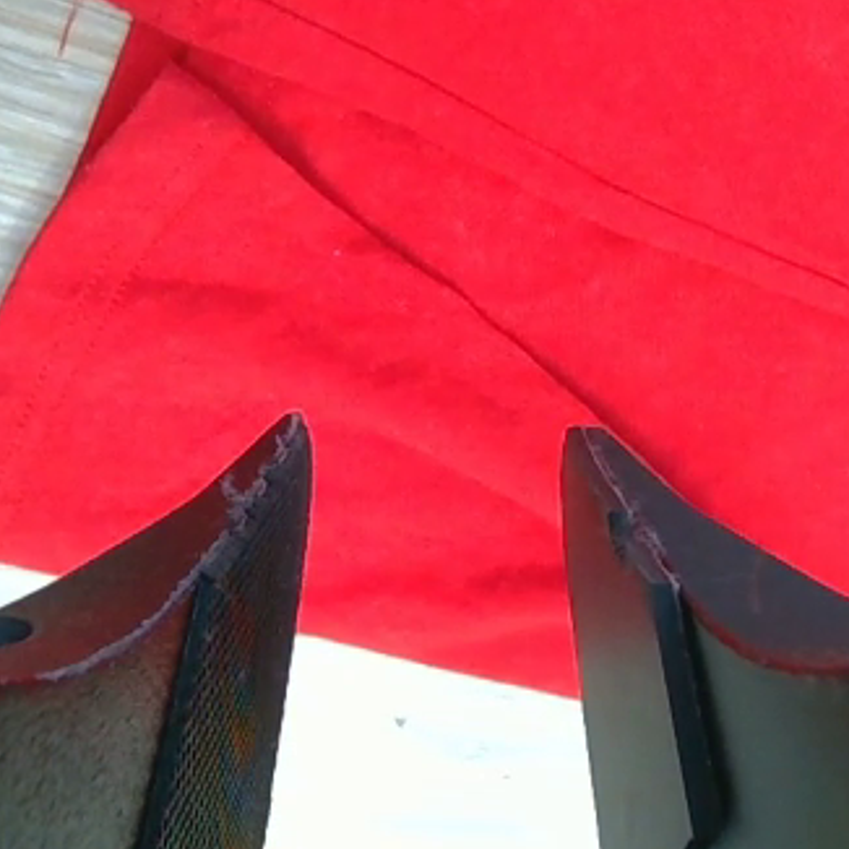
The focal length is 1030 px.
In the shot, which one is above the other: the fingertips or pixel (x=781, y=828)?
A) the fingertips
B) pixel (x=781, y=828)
A) the fingertips

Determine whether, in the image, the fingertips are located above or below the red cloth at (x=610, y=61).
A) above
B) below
B) below

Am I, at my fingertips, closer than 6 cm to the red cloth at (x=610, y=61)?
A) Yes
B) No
B) No

